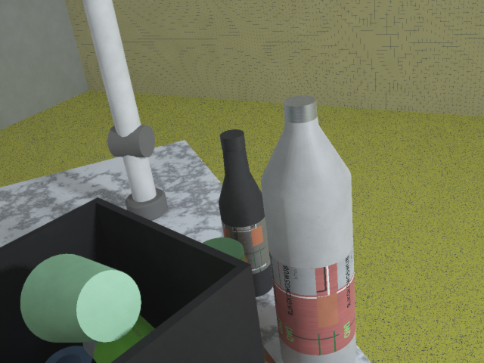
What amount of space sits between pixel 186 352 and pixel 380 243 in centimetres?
172.9

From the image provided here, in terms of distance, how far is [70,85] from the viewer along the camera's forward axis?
447.7 centimetres

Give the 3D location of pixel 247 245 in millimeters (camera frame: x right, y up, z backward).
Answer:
(7, -83, -676)

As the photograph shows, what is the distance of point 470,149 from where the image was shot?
2709 millimetres

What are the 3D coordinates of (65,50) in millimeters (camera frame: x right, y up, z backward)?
(-1486, 1104, -4379)

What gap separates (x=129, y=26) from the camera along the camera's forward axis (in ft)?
13.422

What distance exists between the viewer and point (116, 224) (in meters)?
0.634

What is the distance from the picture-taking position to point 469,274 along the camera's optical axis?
1847 mm

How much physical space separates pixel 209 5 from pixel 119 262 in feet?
10.706

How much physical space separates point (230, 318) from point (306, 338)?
0.349ft

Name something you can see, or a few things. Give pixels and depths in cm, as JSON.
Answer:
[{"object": "bottle", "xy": [310, 240], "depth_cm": 49.1}]

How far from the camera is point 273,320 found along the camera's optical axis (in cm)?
67.1

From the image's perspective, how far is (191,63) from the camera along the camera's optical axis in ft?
12.973

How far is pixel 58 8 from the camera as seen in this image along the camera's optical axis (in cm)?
426.4

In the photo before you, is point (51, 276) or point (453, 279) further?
point (453, 279)

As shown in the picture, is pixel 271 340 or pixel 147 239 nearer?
pixel 147 239

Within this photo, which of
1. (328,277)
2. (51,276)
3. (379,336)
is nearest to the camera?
(51,276)

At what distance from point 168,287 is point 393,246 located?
1.592 m
